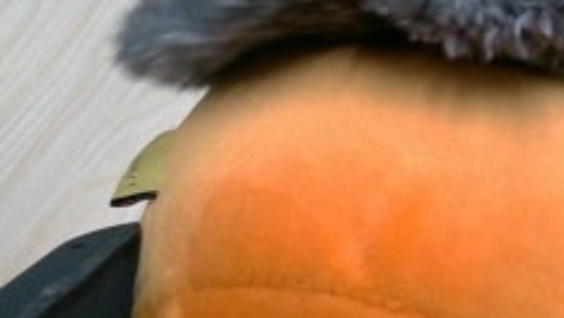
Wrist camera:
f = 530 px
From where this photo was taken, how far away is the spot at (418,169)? 2.3 inches
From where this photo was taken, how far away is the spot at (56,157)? 9.4 inches
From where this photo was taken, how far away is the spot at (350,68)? 2.7 inches
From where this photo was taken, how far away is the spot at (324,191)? 2.4 inches
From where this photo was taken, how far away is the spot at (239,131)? 2.7 inches
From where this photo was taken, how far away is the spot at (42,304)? 2.5 inches
